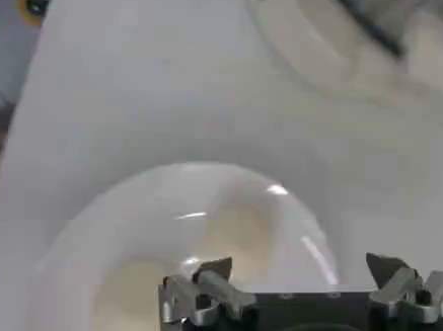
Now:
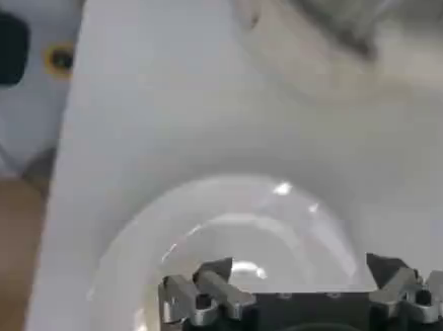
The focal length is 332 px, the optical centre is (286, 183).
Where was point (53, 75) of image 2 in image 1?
[25, 18]
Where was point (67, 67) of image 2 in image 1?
[41, 12]
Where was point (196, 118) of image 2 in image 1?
[185, 93]
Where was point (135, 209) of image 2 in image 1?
[102, 186]
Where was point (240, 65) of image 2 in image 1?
[242, 41]
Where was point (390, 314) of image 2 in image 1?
on the gripper
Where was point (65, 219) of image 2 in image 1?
[16, 188]
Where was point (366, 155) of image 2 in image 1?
[363, 159]
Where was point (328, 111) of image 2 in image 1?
[330, 107]
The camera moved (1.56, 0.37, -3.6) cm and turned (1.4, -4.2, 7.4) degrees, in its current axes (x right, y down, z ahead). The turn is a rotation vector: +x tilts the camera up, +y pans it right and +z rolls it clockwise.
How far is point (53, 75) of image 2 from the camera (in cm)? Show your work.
In image 1: (25, 18)
Lens distortion: small
Corrected for the turn = (25, 18) rotated by (-1.4, 4.2, -7.4) degrees = (48, 68)
Shift in y = 68 - 75 = -7 px, too small to triangulate
Estimated depth ≈ 78.2 cm
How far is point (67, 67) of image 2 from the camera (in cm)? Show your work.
In image 1: (41, 12)
Lens distortion: small
Corrected for the turn = (41, 12) rotated by (-1.4, 4.2, -7.4) degrees = (61, 60)
Shift in y = 60 - 67 = -7 px, too small to triangulate
Estimated depth ≈ 78.8 cm
